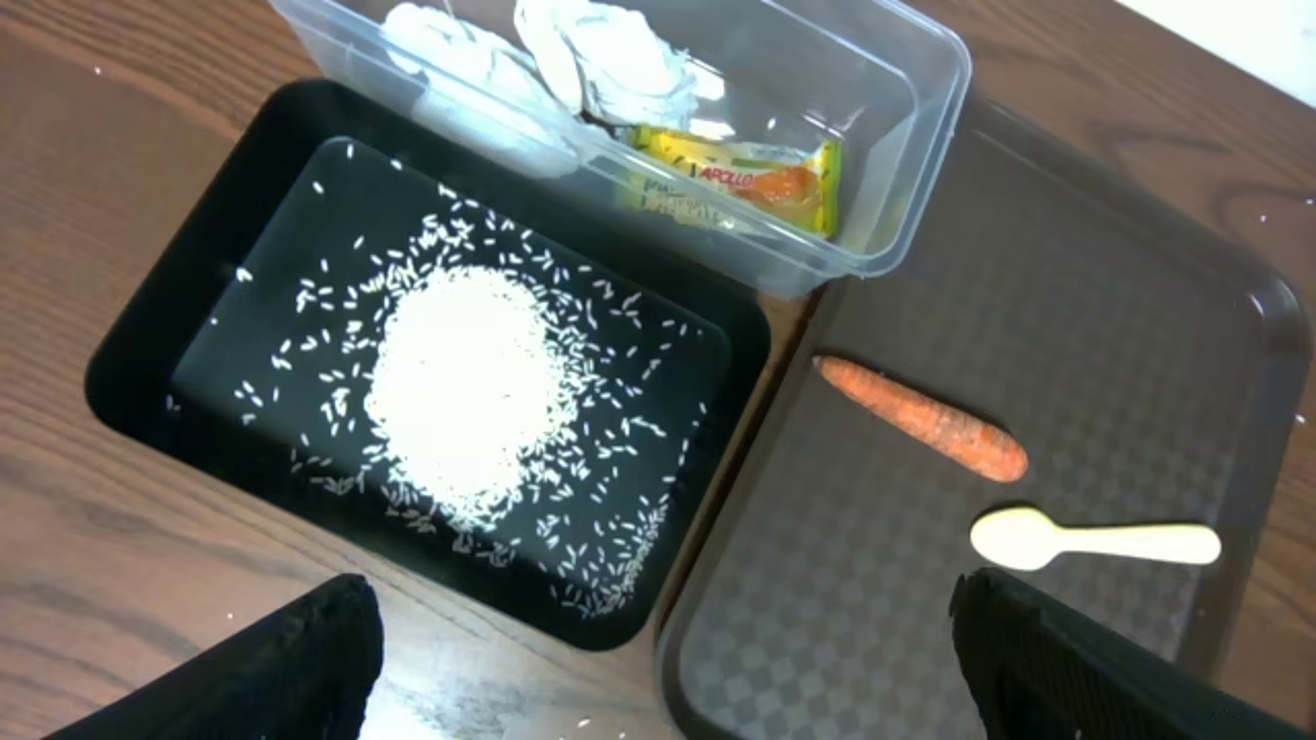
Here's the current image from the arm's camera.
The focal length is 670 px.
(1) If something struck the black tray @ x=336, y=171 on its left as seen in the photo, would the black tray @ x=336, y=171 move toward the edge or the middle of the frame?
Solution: the middle
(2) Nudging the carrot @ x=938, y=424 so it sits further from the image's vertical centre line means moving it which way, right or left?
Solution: right
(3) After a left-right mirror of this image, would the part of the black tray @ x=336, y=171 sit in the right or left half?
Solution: right
